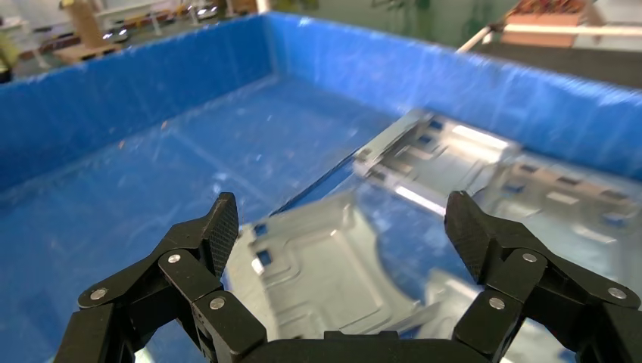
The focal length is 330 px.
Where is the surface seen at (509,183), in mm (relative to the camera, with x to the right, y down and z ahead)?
(166, -2, 289)

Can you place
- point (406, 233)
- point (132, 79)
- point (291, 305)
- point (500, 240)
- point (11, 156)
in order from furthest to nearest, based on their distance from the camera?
point (132, 79) > point (11, 156) > point (406, 233) > point (291, 305) > point (500, 240)

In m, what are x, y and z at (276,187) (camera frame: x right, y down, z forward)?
(-0.041, 0.002, 0.301)

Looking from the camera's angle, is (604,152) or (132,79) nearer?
(604,152)

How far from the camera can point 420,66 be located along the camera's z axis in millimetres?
350

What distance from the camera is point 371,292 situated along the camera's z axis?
21.7 cm

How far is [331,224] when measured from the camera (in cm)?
26.1

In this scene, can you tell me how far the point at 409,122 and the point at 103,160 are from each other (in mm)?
318

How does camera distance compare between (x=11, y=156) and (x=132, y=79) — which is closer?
(x=11, y=156)

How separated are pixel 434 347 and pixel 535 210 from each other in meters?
0.247

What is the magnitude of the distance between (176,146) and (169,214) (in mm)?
108

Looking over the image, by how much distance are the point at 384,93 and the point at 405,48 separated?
5.6 centimetres

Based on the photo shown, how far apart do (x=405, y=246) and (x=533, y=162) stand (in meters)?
0.149

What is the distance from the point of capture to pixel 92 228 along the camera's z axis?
0.270 metres

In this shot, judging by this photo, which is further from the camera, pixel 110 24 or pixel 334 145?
pixel 110 24

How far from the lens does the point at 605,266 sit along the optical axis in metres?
0.219

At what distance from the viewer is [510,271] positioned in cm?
9.6

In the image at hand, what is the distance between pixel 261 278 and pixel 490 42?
1478 mm

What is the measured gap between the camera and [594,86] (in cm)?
25.4

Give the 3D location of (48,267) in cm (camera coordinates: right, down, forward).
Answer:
(-20.3, 6.1, 24.2)

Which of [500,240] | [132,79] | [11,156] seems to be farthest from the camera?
[132,79]

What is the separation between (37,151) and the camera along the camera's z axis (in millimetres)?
320

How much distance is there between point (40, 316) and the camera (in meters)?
0.213
